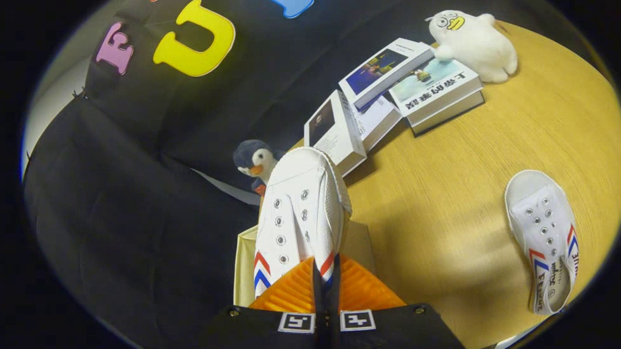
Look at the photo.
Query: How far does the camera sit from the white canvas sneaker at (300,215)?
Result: 5.9 inches
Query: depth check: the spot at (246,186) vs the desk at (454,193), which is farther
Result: the spot at (246,186)
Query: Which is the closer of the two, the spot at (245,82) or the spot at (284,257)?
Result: the spot at (284,257)
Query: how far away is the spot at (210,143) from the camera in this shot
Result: 34.4 inches
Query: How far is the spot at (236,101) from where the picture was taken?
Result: 28.6 inches
